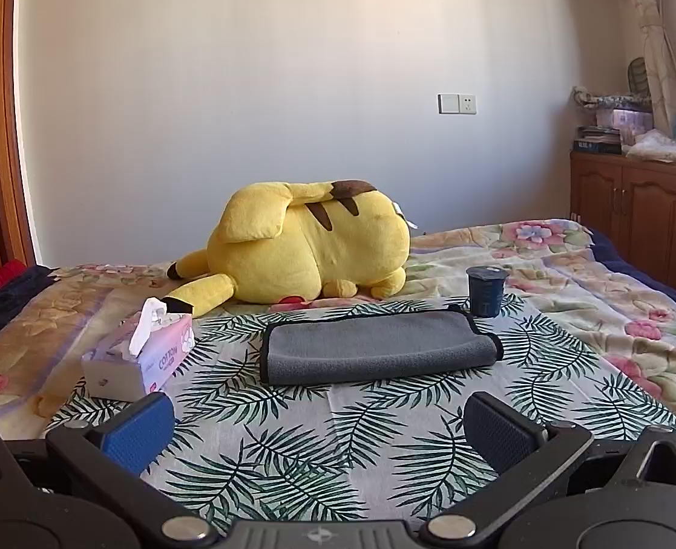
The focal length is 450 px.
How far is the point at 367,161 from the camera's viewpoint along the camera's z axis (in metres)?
1.82

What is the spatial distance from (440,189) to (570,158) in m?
0.69

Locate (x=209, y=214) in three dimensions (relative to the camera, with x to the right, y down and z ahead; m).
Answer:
(-0.534, -0.253, 1.817)

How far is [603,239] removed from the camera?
110.1 centimetres

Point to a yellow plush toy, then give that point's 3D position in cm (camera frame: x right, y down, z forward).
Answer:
(306, 246), at (-5.7, -5.0, 82.2)

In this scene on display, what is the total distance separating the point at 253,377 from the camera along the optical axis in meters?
0.53

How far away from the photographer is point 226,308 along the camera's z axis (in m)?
0.79

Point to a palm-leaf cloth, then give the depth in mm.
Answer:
(318,435), 412 mm

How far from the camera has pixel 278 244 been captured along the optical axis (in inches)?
31.41

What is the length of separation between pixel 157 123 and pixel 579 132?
1886mm

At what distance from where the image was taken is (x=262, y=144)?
69.26 inches

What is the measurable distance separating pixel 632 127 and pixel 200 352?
74.06 inches

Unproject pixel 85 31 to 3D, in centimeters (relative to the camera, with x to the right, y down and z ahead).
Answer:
(-106.7, -106.2, 150.6)

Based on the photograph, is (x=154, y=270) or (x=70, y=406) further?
(x=154, y=270)

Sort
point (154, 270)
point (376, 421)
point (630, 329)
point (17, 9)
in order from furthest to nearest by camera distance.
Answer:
point (17, 9) → point (154, 270) → point (630, 329) → point (376, 421)

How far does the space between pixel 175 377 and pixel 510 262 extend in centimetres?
77.4

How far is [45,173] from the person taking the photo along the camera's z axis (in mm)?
1658

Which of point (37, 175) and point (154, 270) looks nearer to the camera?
point (154, 270)

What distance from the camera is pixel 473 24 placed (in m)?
1.69

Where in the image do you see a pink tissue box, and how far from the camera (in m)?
(140, 356), 0.466 m

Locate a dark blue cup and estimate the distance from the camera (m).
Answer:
(485, 290), 0.664 m
